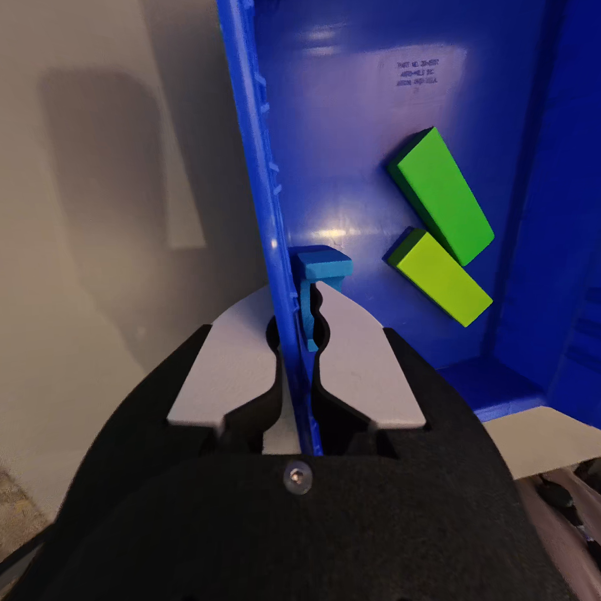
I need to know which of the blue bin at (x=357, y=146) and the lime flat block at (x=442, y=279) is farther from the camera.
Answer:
The lime flat block.
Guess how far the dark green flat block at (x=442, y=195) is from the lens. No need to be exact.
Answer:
16 centimetres.
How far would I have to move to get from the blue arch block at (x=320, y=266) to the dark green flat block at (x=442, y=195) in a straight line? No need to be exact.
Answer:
10 centimetres.
